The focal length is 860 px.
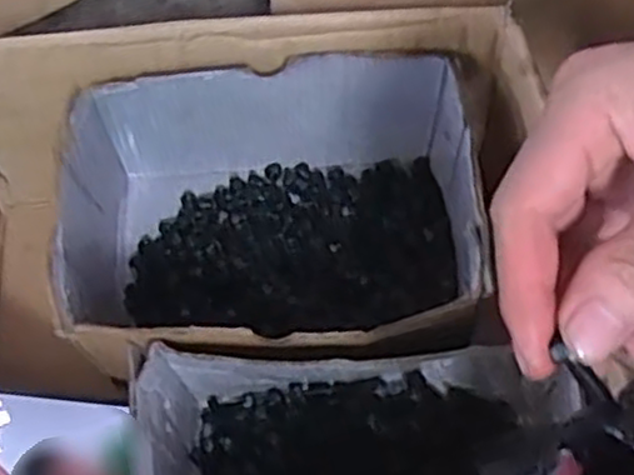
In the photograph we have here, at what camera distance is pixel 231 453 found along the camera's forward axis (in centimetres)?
44.9

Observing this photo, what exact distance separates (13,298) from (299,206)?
183mm

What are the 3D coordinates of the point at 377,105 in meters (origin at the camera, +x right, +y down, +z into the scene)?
(0.034, -0.075, 0.487)

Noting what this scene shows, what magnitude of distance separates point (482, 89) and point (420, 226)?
8.4 centimetres

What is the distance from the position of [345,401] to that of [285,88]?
0.564ft

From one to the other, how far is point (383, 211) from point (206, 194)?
0.11 metres

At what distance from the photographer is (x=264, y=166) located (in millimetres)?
533

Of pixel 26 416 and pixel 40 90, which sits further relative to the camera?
pixel 40 90

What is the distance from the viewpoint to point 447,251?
0.48m

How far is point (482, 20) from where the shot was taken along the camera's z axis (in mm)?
442

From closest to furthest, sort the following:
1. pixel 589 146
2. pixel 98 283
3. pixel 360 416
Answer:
pixel 589 146
pixel 360 416
pixel 98 283

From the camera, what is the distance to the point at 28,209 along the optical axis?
54.0 centimetres

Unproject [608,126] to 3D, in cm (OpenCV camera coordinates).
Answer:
(8.1, -3.1, 24.4)

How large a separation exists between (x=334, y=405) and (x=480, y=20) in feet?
0.70

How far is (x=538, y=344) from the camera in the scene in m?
0.25

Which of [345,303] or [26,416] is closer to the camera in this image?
[26,416]

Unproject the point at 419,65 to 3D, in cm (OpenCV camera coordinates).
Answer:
(5.5, -9.2, 46.1)

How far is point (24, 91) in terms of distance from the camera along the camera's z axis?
0.48 meters

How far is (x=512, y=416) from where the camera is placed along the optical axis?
45.8cm

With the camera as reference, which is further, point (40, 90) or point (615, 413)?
point (40, 90)

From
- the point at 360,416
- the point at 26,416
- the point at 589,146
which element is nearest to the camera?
the point at 589,146

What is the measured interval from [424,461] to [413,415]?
0.02m

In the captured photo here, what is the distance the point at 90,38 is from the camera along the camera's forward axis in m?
0.45
